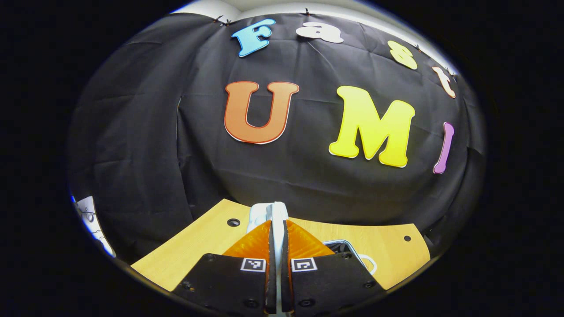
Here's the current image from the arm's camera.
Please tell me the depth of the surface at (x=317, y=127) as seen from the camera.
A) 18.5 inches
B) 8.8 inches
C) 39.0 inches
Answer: A)
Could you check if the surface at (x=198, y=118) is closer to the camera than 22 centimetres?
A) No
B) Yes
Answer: A)
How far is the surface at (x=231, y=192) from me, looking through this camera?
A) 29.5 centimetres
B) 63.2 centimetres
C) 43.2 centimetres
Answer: B)
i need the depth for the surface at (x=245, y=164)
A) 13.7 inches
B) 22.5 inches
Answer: B)
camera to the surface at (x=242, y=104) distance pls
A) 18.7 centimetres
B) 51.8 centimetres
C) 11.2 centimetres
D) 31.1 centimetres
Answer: B)
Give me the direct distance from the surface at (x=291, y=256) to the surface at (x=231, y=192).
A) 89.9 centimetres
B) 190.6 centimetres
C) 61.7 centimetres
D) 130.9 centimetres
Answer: C)
